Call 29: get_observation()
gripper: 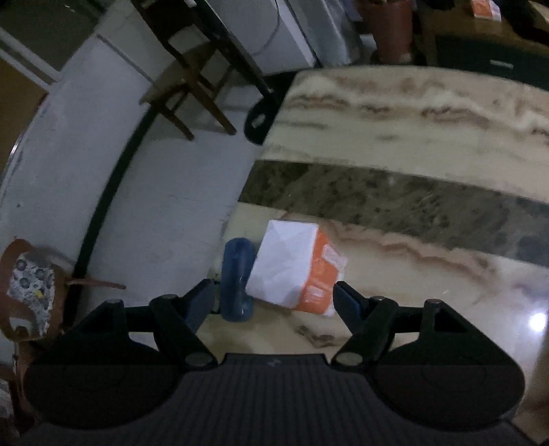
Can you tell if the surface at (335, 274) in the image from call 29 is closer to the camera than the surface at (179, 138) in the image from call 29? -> yes
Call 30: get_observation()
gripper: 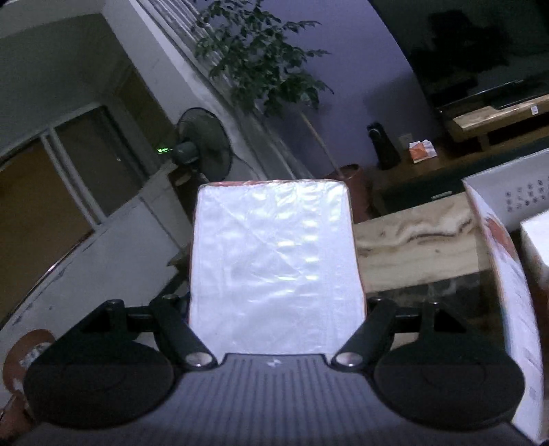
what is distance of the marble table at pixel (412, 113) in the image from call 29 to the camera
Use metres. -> 0.408 m
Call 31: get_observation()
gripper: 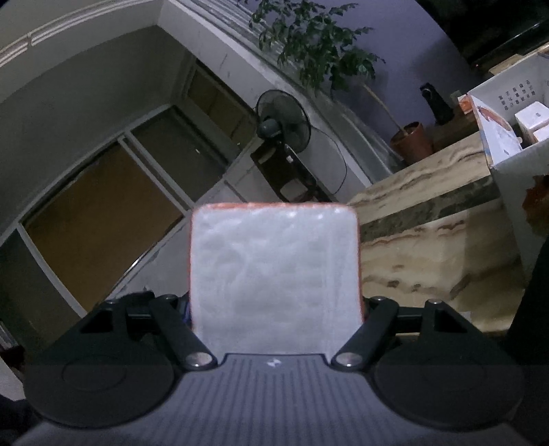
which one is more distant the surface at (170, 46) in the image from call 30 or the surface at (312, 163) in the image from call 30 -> the surface at (312, 163) in the image from call 30
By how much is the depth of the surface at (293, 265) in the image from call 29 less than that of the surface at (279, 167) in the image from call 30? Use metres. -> 1.216 m
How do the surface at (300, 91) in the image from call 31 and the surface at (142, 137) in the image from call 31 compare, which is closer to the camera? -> the surface at (300, 91) in the image from call 31
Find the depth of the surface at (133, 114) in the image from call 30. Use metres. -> 2.511 m
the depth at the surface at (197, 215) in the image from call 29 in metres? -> 1.225 m
